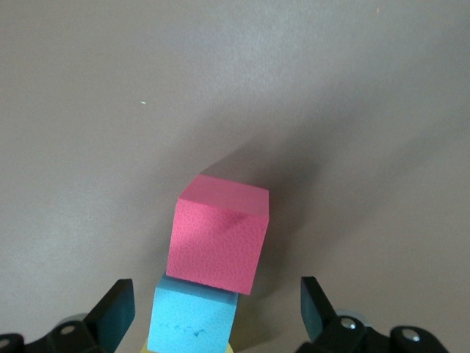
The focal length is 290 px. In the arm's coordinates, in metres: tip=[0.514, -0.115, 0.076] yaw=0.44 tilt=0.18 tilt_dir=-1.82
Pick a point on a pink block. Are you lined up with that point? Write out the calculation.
Pink block: at (221, 220)
Where the gripper would land: (224, 258)
Gap right in the image ≈ 0.000 m
Gap up in the image ≈ 0.028 m
Image right, in the arm's axes = (cos(yaw), sin(yaw)) = (cos(0.44), sin(0.44)) = (0.905, 0.426)
Image up, in the arm's axes = (-sin(yaw), cos(yaw)) = (-0.426, 0.905)
Move = gap right × image right + gap up × image up = 0.000 × (0.905, 0.426) + 0.028 × (-0.426, 0.905) = (-0.012, 0.025) m
Goal = tip + move = (0.514, -0.115) + (-0.012, 0.025) = (0.502, -0.090) m
Length of the move = √((-0.012)² + 0.025²) = 0.028 m
Lined up (within 0.02 m)? 0.028 ≥ 0.02, so no
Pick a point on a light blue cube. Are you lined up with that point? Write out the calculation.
Light blue cube: at (193, 314)
Where the gripper would land: (224, 258)
Gap right in the image ≈ -0.022 m
Gap up in the image ≈ -0.045 m
Image right, in the arm's axes = (cos(yaw), sin(yaw)) = (cos(0.44), sin(0.44)) = (0.905, 0.426)
Image up, in the arm's axes = (-sin(yaw), cos(yaw)) = (-0.426, 0.905)
Move = gap right × image right + gap up × image up = -0.022 × (0.905, 0.426) + (-0.045) × (-0.426, 0.905) = (-0.001, -0.050) m
Goal = tip + move = (0.514, -0.115) + (-0.001, -0.050) = (0.513, -0.165) m
Length of the move = √((-0.001)² + (-0.050)²) = 0.050 m
Lined up (within 0.02 m)? 0.050 ≥ 0.02, so no
